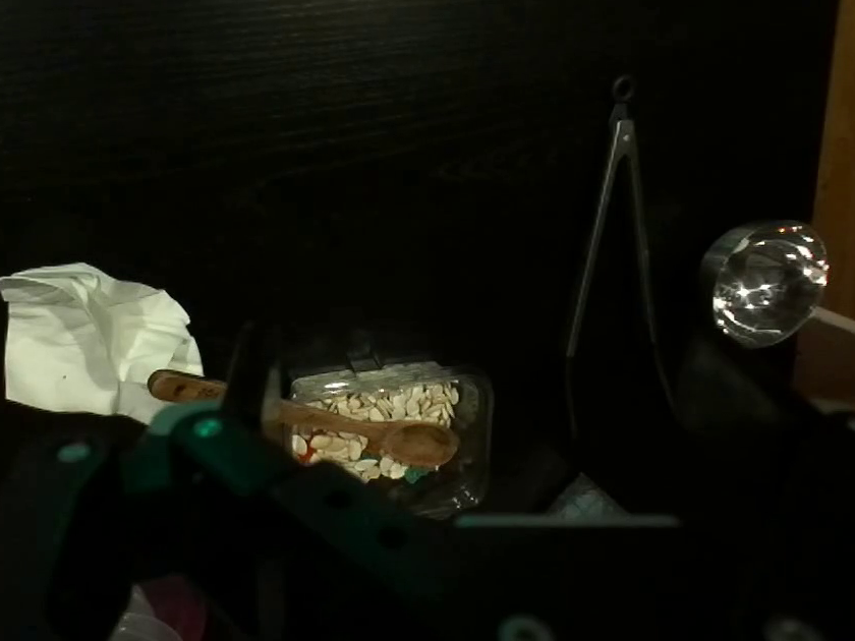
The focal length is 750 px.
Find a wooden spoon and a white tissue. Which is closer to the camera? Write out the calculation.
Wooden spoon: at (417, 442), depth ≈ 64.8 cm
White tissue: at (97, 325), depth ≈ 53.5 cm
Comparison: 53.5 < 64.8
Closer to the camera: white tissue
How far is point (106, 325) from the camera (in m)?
0.549
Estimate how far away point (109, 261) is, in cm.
57.6
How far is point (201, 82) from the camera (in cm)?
55.3
